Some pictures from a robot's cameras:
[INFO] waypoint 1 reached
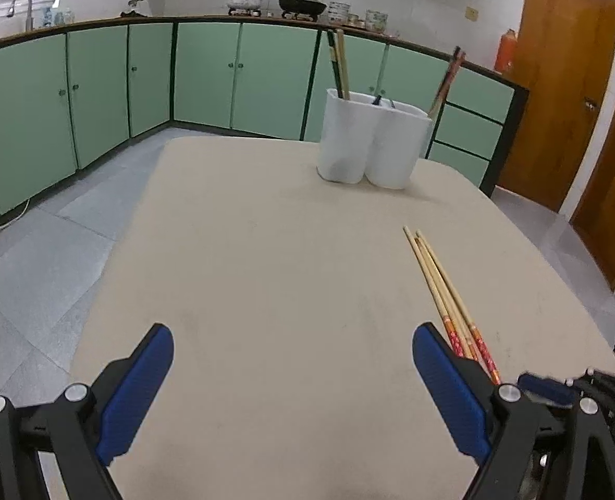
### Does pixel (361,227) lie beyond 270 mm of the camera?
Yes.

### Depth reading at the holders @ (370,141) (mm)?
416 mm.

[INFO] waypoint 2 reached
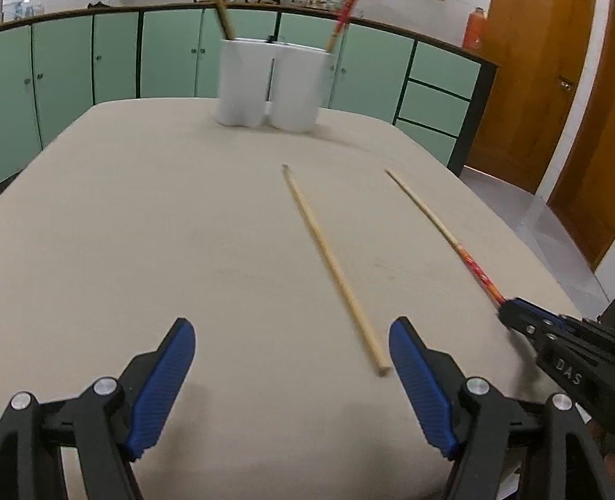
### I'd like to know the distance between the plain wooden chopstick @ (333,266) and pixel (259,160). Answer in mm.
173 mm.

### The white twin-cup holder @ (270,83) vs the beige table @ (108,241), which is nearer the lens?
The beige table.

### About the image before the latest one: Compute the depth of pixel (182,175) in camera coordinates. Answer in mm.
400 mm.

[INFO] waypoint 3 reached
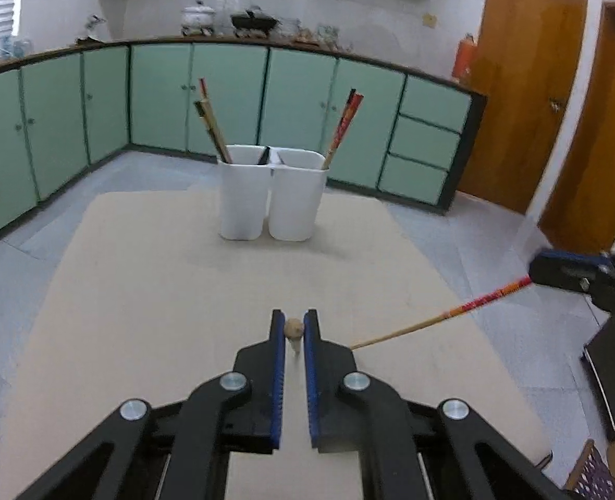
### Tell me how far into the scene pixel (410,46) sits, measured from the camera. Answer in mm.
1754 mm.

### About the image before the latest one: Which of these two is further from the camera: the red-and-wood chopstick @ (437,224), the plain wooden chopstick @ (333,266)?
The red-and-wood chopstick.

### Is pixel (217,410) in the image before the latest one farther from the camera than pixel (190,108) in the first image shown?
No.

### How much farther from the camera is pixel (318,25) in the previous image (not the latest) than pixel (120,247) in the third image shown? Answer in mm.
980 mm.

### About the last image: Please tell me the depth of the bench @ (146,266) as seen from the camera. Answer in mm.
382 mm.

